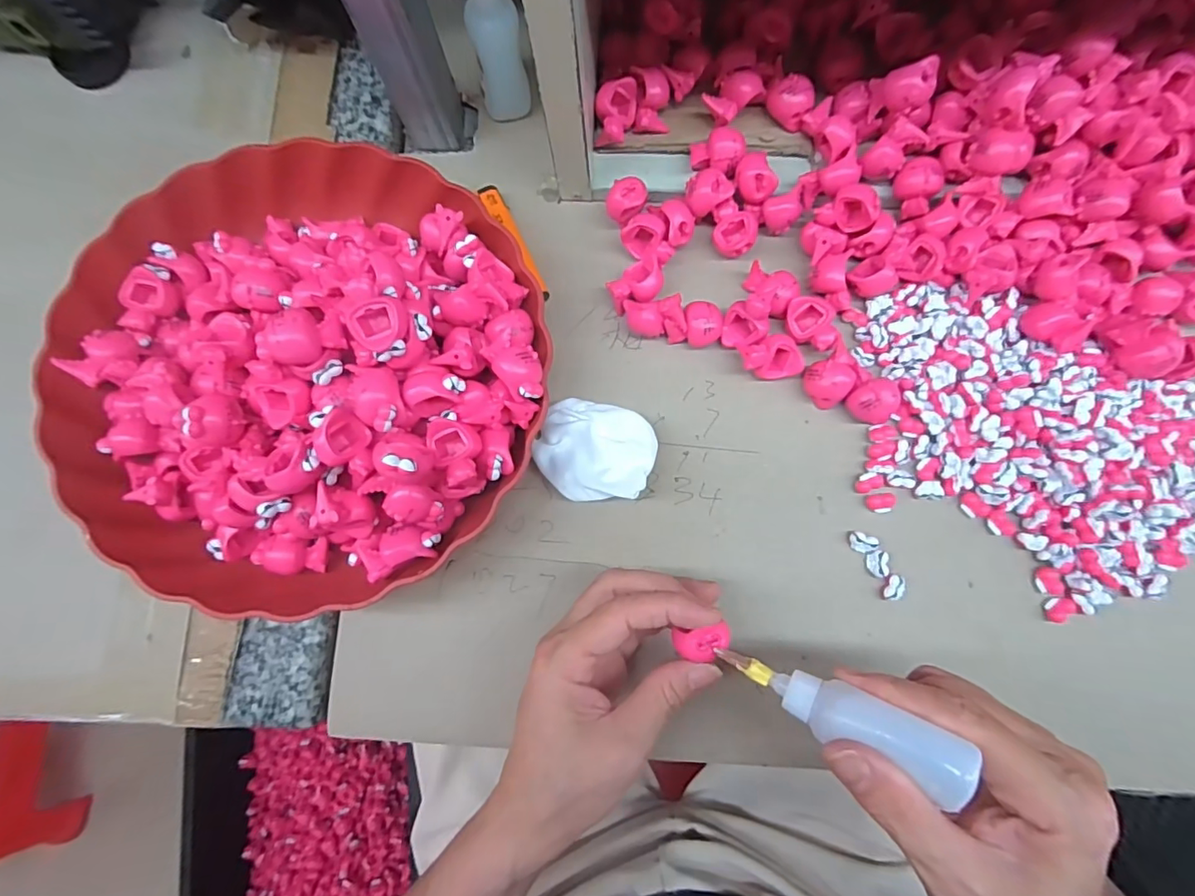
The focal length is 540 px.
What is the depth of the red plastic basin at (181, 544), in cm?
28.2
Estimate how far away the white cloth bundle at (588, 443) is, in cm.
30.0
